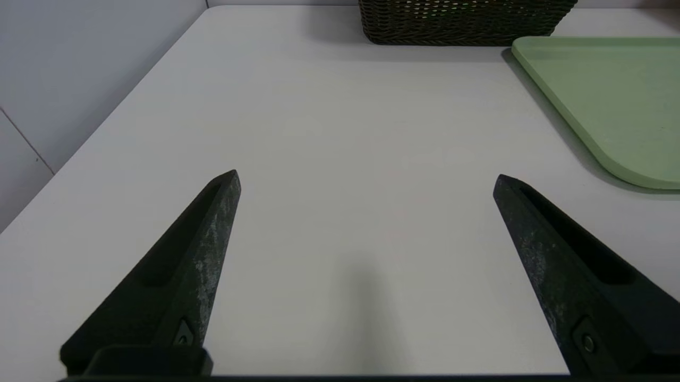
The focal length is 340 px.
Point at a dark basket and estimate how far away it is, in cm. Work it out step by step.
Location: (402, 22)
Edges: (362, 22), (558, 22)
Apparent size = 558 - 362 = 196 px
True size ~ 23.4 cm
Distance = focal length * true size / apparent size = 340 * 23.4 / 196 = 40.6 cm
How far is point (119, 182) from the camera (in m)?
0.256
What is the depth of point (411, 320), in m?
0.180
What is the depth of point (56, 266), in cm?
20.4
